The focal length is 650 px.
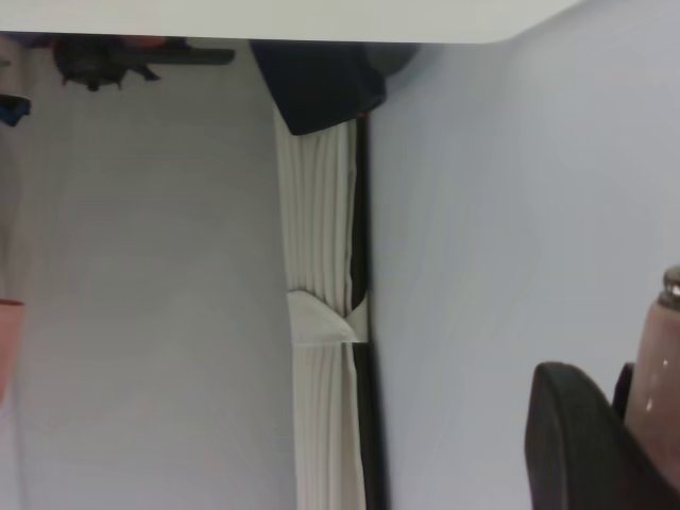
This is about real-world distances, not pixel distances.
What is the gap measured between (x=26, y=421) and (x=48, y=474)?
0.118m

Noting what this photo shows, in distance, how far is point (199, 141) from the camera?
1.320 m

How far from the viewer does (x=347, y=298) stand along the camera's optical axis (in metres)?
1.068

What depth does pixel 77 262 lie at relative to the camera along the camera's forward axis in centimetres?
129.1

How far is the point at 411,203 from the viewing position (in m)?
0.892

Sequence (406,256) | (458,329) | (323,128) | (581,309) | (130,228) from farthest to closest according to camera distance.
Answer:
(130,228), (323,128), (406,256), (458,329), (581,309)

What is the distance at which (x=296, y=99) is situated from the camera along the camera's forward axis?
3.464ft

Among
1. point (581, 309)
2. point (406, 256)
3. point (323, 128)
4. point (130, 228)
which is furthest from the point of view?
point (130, 228)

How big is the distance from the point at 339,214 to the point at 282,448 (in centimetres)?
60.0

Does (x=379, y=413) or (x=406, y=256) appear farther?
(x=379, y=413)

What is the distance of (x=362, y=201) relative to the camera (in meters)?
1.074

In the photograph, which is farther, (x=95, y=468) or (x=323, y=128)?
(x=95, y=468)

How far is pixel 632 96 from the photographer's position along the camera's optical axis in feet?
1.535

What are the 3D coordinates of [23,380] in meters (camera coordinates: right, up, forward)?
(-0.633, -0.232, 1.288)

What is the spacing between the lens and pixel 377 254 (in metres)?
1.043

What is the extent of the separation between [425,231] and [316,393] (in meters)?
0.429

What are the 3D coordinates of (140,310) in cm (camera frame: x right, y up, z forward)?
(-41.7, -9.7, 132.2)

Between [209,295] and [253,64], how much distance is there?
0.482m

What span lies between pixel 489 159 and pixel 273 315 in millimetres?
799

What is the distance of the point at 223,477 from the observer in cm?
138.4

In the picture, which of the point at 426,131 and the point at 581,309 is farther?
the point at 426,131

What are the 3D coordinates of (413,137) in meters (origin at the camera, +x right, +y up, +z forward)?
(0.089, 0.168, 0.871)

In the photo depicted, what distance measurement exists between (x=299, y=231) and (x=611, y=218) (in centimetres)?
72.2
